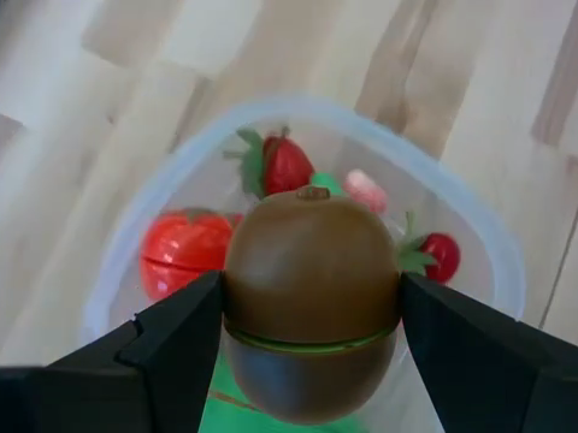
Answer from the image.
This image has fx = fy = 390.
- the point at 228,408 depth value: 0.159 metres
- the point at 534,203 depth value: 0.230 metres
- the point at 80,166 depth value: 0.213 metres
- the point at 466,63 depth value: 0.241 metres
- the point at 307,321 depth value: 0.093 metres
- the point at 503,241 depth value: 0.225 metres
